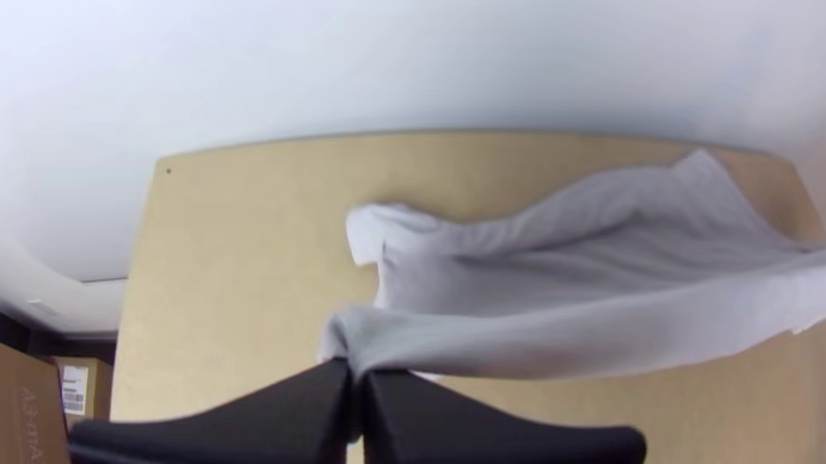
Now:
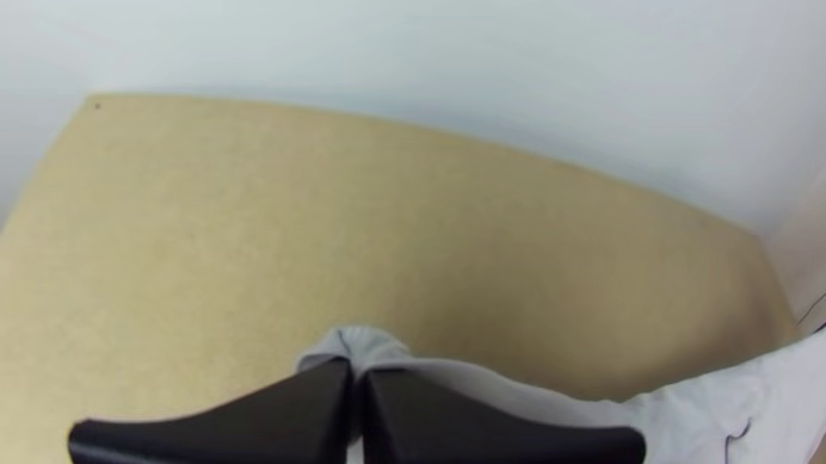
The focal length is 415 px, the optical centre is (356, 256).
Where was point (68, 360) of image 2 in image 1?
[218, 395]
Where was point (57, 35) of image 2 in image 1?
[112, 118]
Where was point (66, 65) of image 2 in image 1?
[128, 139]
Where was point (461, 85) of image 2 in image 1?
[485, 83]
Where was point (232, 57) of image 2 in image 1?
[277, 104]
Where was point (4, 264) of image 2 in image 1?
[140, 330]
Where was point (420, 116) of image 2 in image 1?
[455, 114]
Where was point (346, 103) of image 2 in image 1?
[387, 118]
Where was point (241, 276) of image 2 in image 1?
[334, 304]
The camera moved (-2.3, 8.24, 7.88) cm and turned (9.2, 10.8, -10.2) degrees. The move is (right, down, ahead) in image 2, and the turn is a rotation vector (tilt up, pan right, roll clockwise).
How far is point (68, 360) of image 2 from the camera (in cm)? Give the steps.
Match in image 1: (218, 395)
Lens distortion: too large to triangulate
Depth by eye ≈ 22.3 cm
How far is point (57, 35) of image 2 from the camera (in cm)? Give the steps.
Match in image 1: (112, 118)
Lens distortion: too large to triangulate
Depth by eye ≈ 32.0 cm
